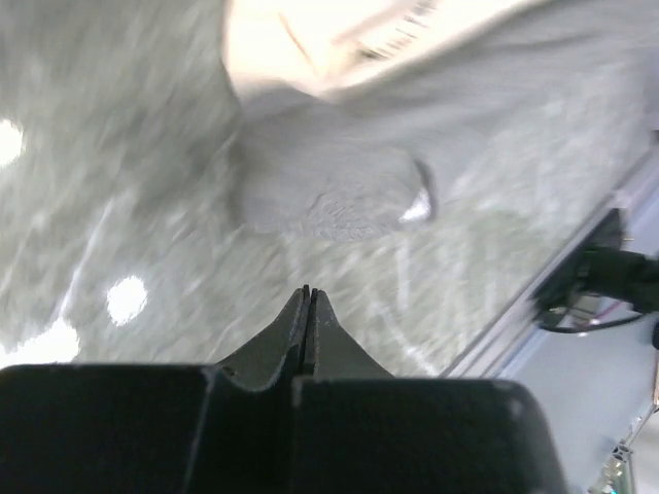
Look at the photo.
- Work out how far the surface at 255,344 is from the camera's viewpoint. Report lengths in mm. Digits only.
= 92
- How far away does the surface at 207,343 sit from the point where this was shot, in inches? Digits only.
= 10.9
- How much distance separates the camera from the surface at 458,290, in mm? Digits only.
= 410
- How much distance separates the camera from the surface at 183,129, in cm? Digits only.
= 24.1
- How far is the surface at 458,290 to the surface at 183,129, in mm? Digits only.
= 300
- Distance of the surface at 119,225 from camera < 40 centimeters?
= yes
